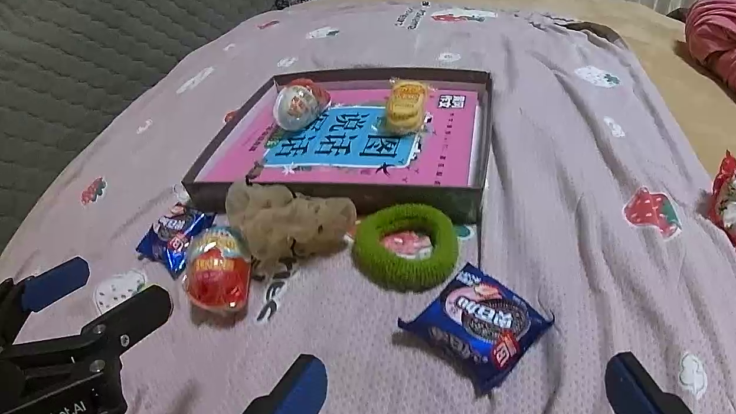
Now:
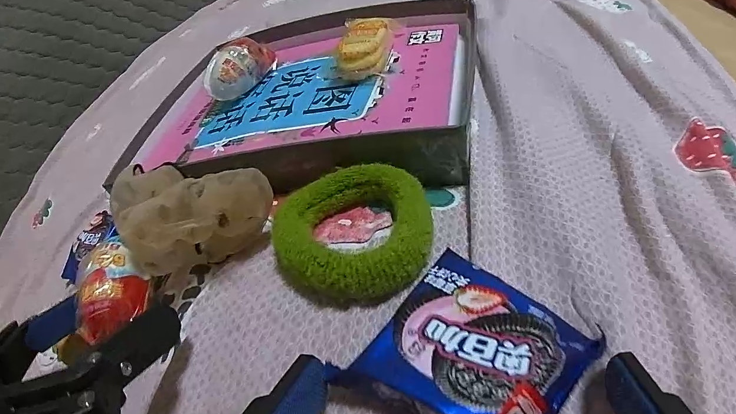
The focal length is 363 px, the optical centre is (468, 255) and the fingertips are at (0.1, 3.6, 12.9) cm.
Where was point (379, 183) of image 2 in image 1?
[424, 218]
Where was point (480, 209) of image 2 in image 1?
[487, 241]
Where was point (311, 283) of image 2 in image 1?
[386, 274]
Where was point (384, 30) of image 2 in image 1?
[422, 95]
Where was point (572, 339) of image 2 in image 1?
[536, 316]
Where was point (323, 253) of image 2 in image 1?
[395, 258]
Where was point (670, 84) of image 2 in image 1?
[633, 157]
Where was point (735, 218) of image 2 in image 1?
[655, 258]
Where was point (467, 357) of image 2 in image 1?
[479, 317]
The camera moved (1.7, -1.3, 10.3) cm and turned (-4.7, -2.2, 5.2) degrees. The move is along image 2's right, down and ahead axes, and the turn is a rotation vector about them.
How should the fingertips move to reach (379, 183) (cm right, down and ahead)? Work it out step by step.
Same point in image 1: (424, 218)
Lens distortion: small
Without the rotation = (424, 218) rotated by (4.7, 2.2, -5.2) degrees = (433, 191)
Disparity in x = 433 - 379 = 54 px
Pixels from centre = 433 - 468 = -35 px
Depth = (focal length * move right - pixels from centre * move ahead) / disparity = (363 * 1.7 - (-35) * 10.3) / 54 = (617.1 - (-360.5)) / 54 = 977.6 / 54 = 18.1 cm
Right of the camera ≈ -4.6 cm
Down from the camera ≈ -3.7 cm
From the fingertips = (right, down, depth) - fingertips = (-4.6, -3.7, 18.1) - (0.1, 3.6, 12.9) = (-4.7, -7.3, 5.2) cm
Is that point where the fingertips would close? no
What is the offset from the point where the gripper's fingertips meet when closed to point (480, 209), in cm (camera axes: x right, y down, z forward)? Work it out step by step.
Same point in image 1: (487, 241)
Lens distortion: small
Without the rotation = (487, 241) rotated by (4.7, 2.2, -5.2) degrees = (498, 209)
Disparity in x = 498 - 480 = 18 px
Pixels from centre = 498 - 468 = 30 px
Depth = (focal length * move right - pixels from centre * move ahead) / disparity = (363 * 1.7 - 30 * 10.3) / 18 = (617.1 - 309) / 18 = 308.1 / 18 = 17.1 cm
Right of the camera = (x - centre x) * depth / focal length = (480 - 468) * 17.1 / 363 = 0.6 cm
Down from the camera = (y - centre y) * depth / focal length = (209 - 255) * 17.1 / 363 = -2.2 cm
From the fingertips = (right, down, depth) - fingertips = (0.6, -2.2, 17.1) - (0.1, 3.6, 12.9) = (0.5, -5.8, 4.2) cm
Is that point where the fingertips would close? no
